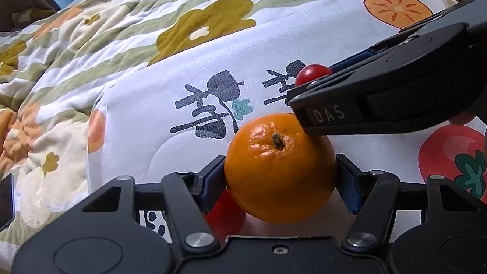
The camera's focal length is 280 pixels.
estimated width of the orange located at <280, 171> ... 5.4 cm
